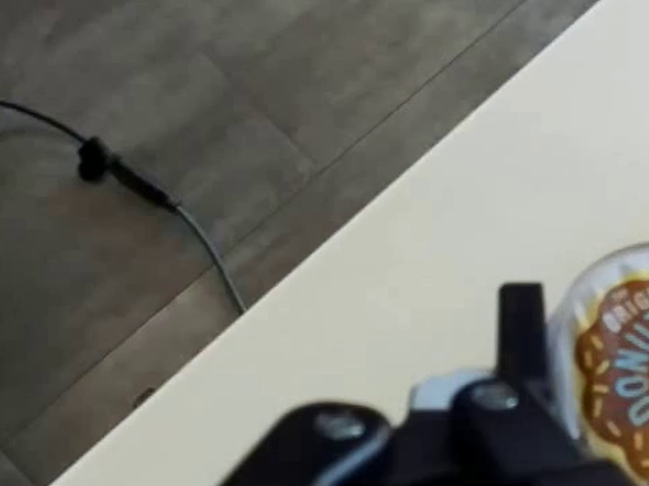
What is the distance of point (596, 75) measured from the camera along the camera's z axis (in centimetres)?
32.7

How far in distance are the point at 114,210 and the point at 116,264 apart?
0.063 m

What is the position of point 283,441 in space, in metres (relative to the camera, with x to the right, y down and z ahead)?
(-0.004, 0.023, 0.118)

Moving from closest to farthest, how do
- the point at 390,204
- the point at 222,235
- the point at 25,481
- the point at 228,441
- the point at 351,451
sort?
the point at 351,451 → the point at 228,441 → the point at 390,204 → the point at 25,481 → the point at 222,235

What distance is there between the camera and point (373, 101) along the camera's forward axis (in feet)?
4.152

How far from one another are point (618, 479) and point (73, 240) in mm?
1144

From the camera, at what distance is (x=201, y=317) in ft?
3.887

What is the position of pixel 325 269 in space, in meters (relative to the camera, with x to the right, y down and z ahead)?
(0.001, 0.008, 0.302)

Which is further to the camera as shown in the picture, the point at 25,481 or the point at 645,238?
the point at 25,481

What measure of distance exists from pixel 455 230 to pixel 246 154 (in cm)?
94.6

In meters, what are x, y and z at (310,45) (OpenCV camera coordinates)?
(-0.014, -0.248, 1.281)

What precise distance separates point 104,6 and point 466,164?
1.044 meters

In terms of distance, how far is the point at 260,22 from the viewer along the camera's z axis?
128.6 centimetres

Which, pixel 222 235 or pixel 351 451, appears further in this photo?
pixel 222 235

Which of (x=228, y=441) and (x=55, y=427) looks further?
(x=55, y=427)

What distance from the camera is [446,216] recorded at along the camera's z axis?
1.012ft

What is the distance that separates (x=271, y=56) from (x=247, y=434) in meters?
1.030

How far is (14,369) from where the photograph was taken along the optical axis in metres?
1.158

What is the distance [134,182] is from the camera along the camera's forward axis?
1.205 meters

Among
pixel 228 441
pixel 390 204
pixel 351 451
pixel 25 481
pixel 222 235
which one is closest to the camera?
pixel 351 451

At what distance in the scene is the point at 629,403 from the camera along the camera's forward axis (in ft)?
0.504

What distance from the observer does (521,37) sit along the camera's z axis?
130.0 centimetres

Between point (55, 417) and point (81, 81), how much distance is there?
39.2 centimetres
